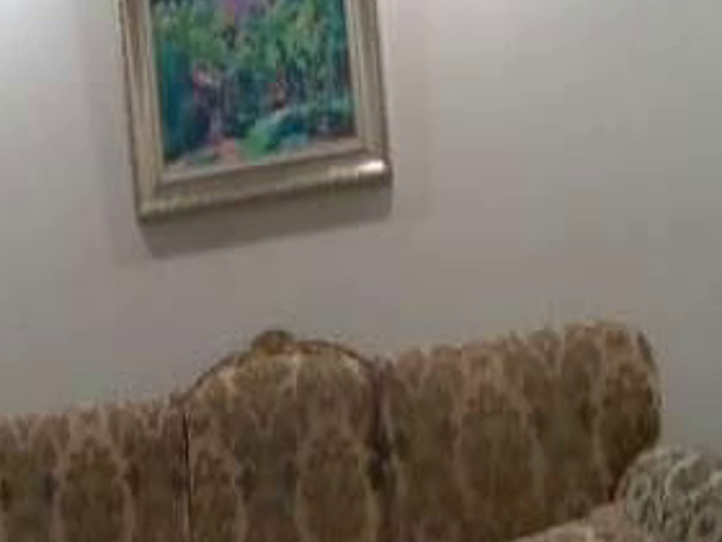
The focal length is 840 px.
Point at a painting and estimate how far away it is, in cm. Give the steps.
Position in the image: (248, 16)
Opposite edges: (127, 70), (379, 48)
Size in the image = sqrt((379 - 127)^2 + (70 - 48)^2) = 253 px
Real size ≈ 78.5 cm
Depth = focal length * real size / size in the image = 840 * 78.5 / 253 = 260.6 cm
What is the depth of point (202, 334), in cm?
263.4
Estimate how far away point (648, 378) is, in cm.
225.2
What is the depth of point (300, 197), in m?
2.625
